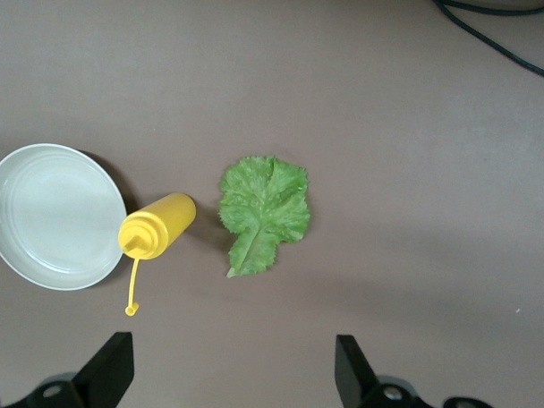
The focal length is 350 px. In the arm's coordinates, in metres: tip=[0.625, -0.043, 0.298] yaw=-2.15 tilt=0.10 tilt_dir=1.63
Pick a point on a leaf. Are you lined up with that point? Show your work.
Leaf: pixel (264, 209)
Where the gripper would land: (267, 224)
Gap right in the image: about -0.004 m
Gap up in the image: about 0.019 m
Image right, in the arm's axes = (cos(yaw), sin(yaw)) = (cos(-2.15), sin(-2.15)) = (-0.547, -0.837)
Image up, in the arm's axes = (-sin(yaw), cos(yaw)) = (0.837, -0.547)
Move = gap right * image right + gap up * image up = -0.004 * (-0.547, -0.837) + 0.019 * (0.837, -0.547) = (0.018, -0.007) m
Goal = tip + move = (0.625, -0.043) + (0.018, -0.007) = (0.643, -0.050) m
Distance to move = sqrt(0.018^2 + (-0.007)^2) = 0.019 m
Lined up (within 0.02 m)? 0.019 < 0.02, so yes
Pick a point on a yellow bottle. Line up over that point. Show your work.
Yellow bottle: pixel (148, 230)
Where the gripper would land: (267, 224)
Gap right in the image: about -0.102 m
Gap up in the image: about 0.021 m
Image right, in the arm's axes = (cos(yaw), sin(yaw)) = (cos(-2.15), sin(-2.15)) = (-0.547, -0.837)
Image up, in the arm's axes = (-sin(yaw), cos(yaw)) = (0.837, -0.547)
Move = gap right * image right + gap up * image up = -0.102 * (-0.547, -0.837) + 0.021 * (0.837, -0.547) = (0.073, 0.074) m
Goal = tip + move = (0.625, -0.043) + (0.073, 0.074) = (0.698, 0.031) m
Distance to move = sqrt(0.073^2 + 0.074^2) = 0.104 m
Lined up before the move (within 0.02 m)? 0.104 >= 0.02, so no
